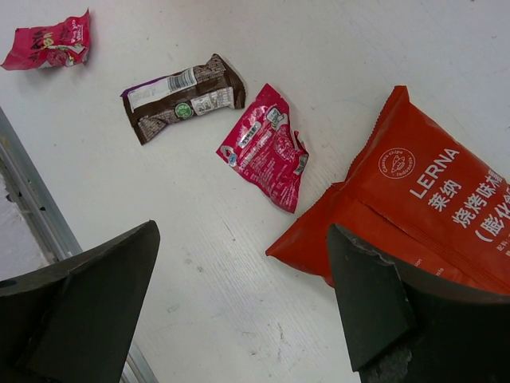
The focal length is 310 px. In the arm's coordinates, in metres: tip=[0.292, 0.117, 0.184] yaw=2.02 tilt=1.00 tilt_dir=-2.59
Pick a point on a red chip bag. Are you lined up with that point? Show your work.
Red chip bag: pixel (418, 197)
Where the gripper would land if lowered vertically: (275, 229)
Offset right in the image: about 0.111 m
Offset up in the image: about 0.024 m
Image right, in the arm's axes = (cos(yaw), sin(yaw)) = (cos(2.02), sin(2.02)) = (-0.434, 0.901)
Image up, in the arm's axes = (-sin(yaw), cos(yaw)) = (-0.901, -0.434)
Move = offset right * image right + offset up * image up = 0.111 * (-0.434, 0.901) + 0.024 * (-0.901, -0.434) = (-0.070, 0.090) m
New position = tip + move = (0.292, 0.117) + (-0.070, 0.090) = (0.222, 0.207) m
Length of the move = sqrt((-0.070)^2 + 0.090^2) = 0.114 m
Lined up (within 0.02 m)? 0.114 >= 0.02, so no
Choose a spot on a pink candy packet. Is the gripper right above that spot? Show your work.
Pink candy packet: pixel (263, 149)
Where the gripper would land if lowered vertically: (275, 229)
Offset right in the image: about -0.011 m
Offset up in the image: about 0.079 m
Image right, in the arm's axes = (cos(yaw), sin(yaw)) = (cos(2.02), sin(2.02)) = (-0.434, 0.901)
Image up, in the arm's axes = (-sin(yaw), cos(yaw)) = (-0.901, -0.434)
Move = offset right * image right + offset up * image up = -0.011 * (-0.434, 0.901) + 0.079 * (-0.901, -0.434) = (-0.066, -0.044) m
New position = tip + move = (0.292, 0.117) + (-0.066, -0.044) = (0.226, 0.073) m
Length of the move = sqrt((-0.066)^2 + (-0.044)^2) = 0.079 m
Lined up (within 0.02 m)? 0.079 >= 0.02, so no
